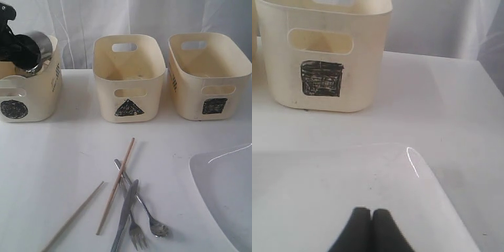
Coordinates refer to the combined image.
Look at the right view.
[request] How far off is the white plate near (293, 210) from whoever took this picture? No need to be exact.
[reply] about 34 cm
[request] How far to the side of the end effector does the white plate near (293, 210) lie? No need to be exact.
[reply] left: 8 cm
